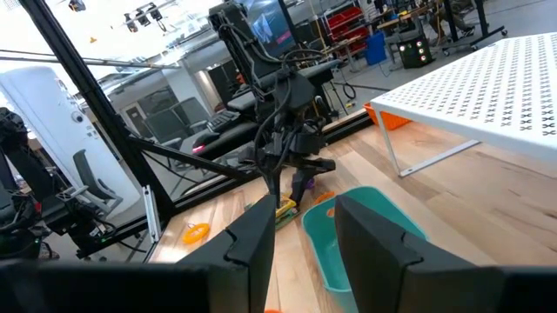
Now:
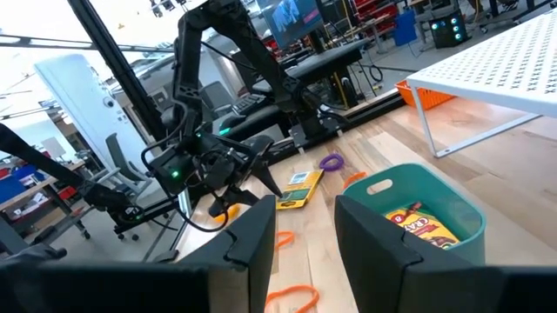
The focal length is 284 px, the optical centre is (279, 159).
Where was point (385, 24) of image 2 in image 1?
[357, 45]
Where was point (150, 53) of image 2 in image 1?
[124, 67]
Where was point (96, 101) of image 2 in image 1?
[63, 115]
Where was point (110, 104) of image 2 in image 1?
[80, 119]
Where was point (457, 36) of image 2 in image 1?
[422, 57]
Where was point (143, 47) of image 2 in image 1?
[116, 61]
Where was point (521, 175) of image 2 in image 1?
[474, 194]
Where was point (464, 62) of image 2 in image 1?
[420, 88]
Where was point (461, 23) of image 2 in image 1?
[426, 46]
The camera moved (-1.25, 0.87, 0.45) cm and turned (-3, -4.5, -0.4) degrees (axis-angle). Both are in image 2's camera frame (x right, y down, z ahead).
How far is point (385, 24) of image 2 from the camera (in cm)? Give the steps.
Same point in image 1: (357, 45)
Lens distortion: small
With the camera's turn undone = (357, 45) rotated by (3, 4.5, 0.4) degrees = (385, 25)
Parallax in y = 25 − 24 = 1 px, too small to triangulate
Depth ≈ 483.4 cm
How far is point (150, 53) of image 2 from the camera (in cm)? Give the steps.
Same point in image 1: (124, 67)
Lens distortion: small
With the camera's turn undone = (124, 67) rotated by (3, 4.5, 0.4) degrees = (150, 53)
Parallax in x = 150 − 150 = 0 px, too small to triangulate
Depth ≈ 412.4 cm
